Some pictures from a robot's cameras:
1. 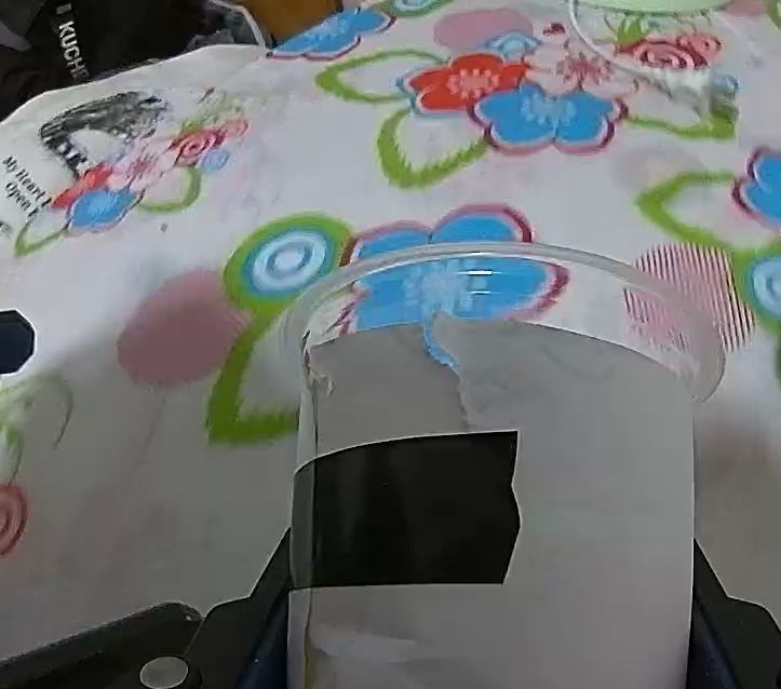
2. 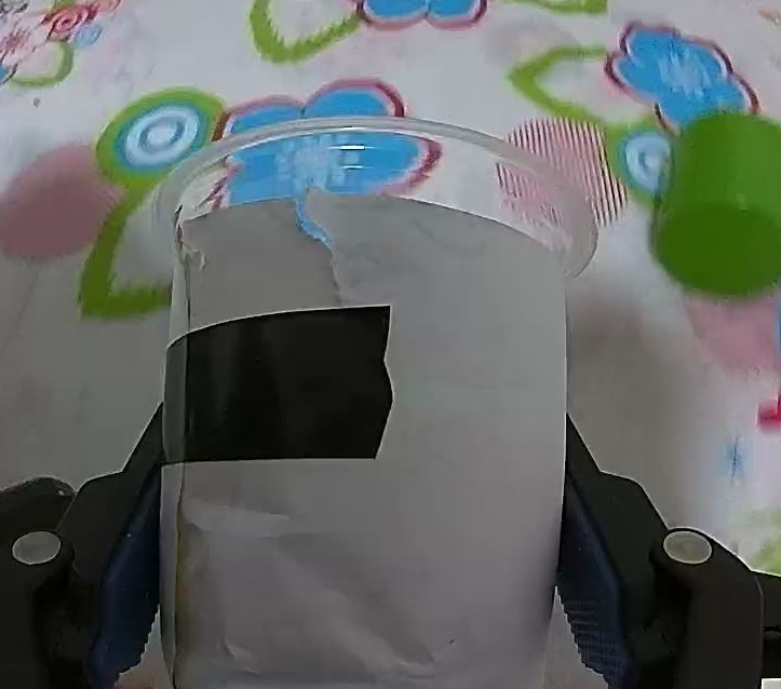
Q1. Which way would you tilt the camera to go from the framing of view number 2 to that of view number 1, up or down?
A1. up

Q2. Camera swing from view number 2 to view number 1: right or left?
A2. left

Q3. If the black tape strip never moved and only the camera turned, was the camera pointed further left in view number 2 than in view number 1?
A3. no

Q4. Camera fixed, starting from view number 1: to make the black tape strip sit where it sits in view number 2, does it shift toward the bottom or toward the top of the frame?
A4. toward the top

